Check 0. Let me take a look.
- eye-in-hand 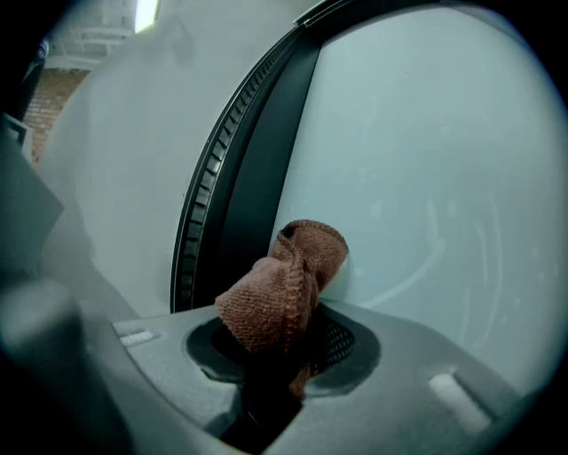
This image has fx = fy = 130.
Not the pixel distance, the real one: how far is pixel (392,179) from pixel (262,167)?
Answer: 12 centimetres
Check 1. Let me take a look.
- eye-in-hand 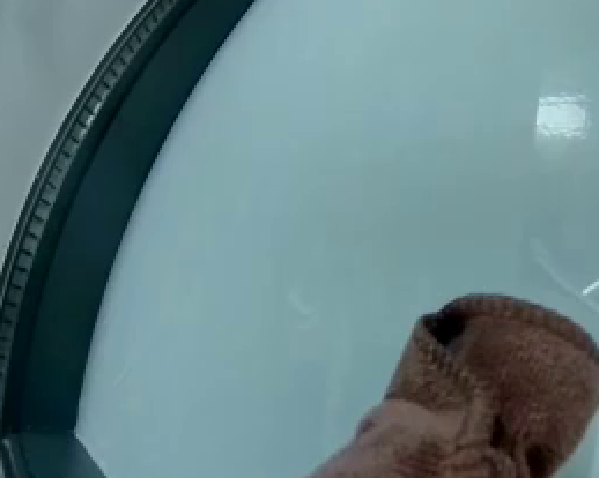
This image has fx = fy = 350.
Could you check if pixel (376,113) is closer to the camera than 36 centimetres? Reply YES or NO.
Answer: YES
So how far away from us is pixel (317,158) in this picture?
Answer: 20 centimetres
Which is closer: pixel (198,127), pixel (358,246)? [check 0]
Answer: Pixel (358,246)
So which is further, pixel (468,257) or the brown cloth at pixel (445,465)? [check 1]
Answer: Pixel (468,257)
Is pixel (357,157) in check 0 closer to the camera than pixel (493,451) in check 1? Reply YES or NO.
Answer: NO
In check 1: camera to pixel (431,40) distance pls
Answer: 19 centimetres
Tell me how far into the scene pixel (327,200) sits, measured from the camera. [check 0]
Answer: 11 centimetres
